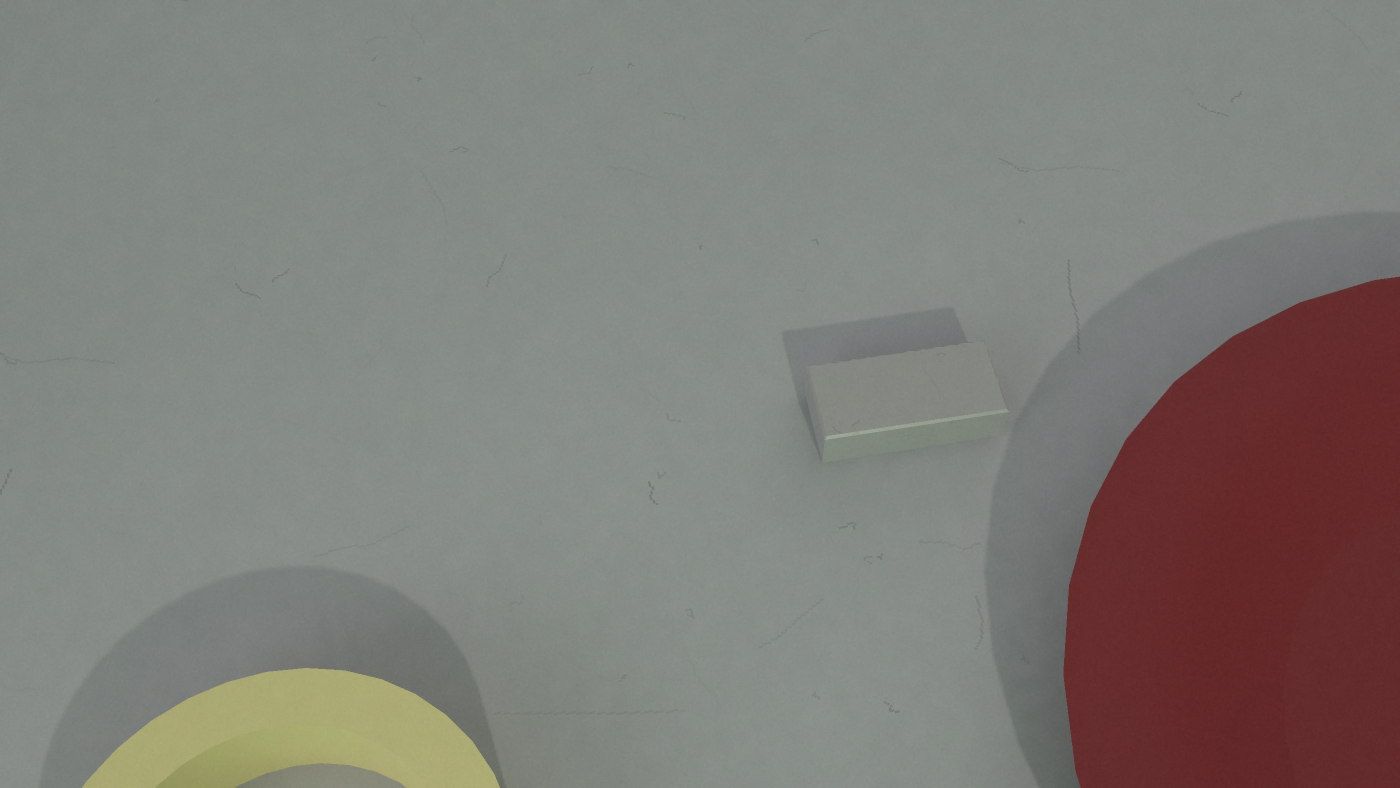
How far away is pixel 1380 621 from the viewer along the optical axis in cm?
36.7

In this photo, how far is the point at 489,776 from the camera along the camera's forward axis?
1.075 ft

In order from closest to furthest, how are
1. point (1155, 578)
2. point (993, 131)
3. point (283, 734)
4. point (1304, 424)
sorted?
point (283, 734) < point (1155, 578) < point (1304, 424) < point (993, 131)

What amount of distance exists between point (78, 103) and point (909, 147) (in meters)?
0.265

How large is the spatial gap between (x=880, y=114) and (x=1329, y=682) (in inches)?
8.49

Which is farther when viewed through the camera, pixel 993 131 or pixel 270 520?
pixel 993 131

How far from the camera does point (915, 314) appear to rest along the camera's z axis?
0.427 meters

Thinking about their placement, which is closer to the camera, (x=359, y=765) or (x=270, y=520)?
(x=359, y=765)

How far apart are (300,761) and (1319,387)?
274 mm

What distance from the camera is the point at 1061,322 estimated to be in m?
0.425

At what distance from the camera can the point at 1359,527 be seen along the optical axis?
382 millimetres

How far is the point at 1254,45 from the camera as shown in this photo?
487 millimetres

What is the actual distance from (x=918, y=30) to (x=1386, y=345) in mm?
181

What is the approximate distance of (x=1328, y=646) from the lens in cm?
36.4

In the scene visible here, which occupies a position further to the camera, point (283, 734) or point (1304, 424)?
point (1304, 424)

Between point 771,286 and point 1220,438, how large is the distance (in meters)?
0.131

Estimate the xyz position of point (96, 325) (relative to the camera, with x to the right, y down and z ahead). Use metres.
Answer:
(-0.173, -0.020, 0.429)

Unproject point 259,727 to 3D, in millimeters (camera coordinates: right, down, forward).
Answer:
(-99, 75, 335)

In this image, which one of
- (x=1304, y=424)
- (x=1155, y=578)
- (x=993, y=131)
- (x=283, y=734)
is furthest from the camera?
(x=993, y=131)

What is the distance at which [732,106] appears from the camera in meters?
0.475

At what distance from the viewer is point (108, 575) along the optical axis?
384mm

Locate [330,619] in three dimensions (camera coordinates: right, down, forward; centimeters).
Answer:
(-9.3, 5.7, 37.6)

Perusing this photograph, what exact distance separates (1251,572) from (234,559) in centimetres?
25.7
